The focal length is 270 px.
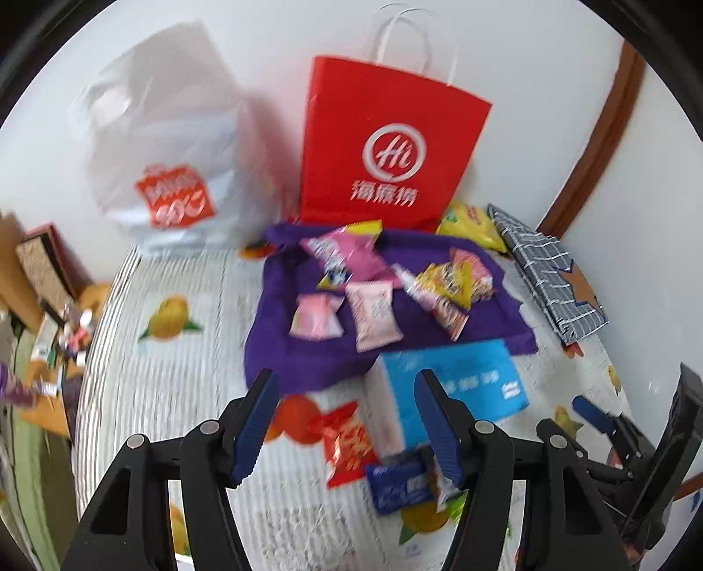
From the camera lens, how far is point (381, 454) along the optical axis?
0.749 ft

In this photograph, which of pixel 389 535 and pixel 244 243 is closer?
pixel 389 535

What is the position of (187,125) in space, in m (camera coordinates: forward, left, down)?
(0.184, 0.154, -0.175)

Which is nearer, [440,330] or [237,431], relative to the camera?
[237,431]

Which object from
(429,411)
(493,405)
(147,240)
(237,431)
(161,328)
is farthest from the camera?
(147,240)

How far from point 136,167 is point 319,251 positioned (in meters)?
0.24

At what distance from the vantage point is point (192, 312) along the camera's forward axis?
0.934ft

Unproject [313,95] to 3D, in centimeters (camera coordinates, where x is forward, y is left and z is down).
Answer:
(24.1, 3.8, -24.4)

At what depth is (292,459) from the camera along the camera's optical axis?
211 millimetres

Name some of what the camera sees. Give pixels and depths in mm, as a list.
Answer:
- big pink pack [346, 254]: 304 mm
- white bag [172, 158]: 206 mm
- yellow pack [447, 281]: 341 mm
- red pack [346, 444]: 208 mm
- purple cloth [281, 351]: 237 mm
- dark blue pack [400, 483]: 194 mm

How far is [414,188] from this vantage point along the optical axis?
0.36m

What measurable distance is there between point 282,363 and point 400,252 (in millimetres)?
264

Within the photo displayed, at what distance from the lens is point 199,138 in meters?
0.20

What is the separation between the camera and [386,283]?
0.32 m

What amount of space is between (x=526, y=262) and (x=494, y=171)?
0.21 metres

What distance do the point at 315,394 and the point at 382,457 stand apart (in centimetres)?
9.0

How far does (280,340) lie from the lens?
24.4 cm

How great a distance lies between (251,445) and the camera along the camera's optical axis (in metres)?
0.08
